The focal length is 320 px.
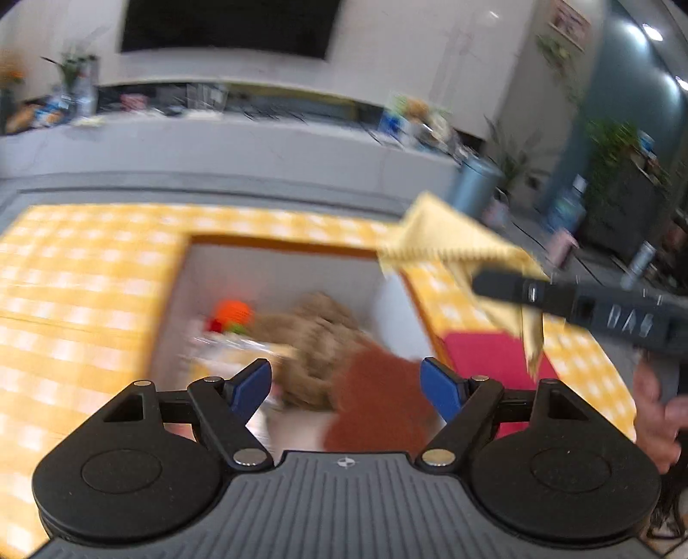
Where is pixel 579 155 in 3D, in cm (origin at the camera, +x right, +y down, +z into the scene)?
(198.8, -111.9, 204.4)

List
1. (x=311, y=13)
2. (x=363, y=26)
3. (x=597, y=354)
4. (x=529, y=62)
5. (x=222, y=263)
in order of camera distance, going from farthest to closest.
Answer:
(x=529, y=62) → (x=363, y=26) → (x=311, y=13) → (x=597, y=354) → (x=222, y=263)

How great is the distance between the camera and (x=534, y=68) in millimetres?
1579

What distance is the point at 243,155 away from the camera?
1.546 meters

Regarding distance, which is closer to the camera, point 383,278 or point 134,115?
point 383,278

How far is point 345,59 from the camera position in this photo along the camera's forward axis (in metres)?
1.490

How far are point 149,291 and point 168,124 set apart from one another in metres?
1.462

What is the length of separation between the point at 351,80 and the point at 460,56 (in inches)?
28.31

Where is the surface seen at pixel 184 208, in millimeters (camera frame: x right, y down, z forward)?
(-294, -141, 522)

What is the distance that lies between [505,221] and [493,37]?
1.345 meters

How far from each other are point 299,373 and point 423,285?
0.303m

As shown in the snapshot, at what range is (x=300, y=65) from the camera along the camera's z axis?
1.480 m

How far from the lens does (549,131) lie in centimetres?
191.6

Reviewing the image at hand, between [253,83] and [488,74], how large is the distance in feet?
4.798

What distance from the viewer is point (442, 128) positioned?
1.775 meters

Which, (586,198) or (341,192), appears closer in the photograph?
(341,192)

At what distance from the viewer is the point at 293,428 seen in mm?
267

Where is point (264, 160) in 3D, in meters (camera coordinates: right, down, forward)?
(-0.436, -0.671, 1.589)

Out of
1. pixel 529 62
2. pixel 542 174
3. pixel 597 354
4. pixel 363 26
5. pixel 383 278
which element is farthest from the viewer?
pixel 542 174

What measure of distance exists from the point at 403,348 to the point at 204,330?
0.214 m

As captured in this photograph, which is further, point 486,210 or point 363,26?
point 486,210

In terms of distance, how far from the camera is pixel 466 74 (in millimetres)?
1605

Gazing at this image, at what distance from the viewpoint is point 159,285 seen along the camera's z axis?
0.371 m
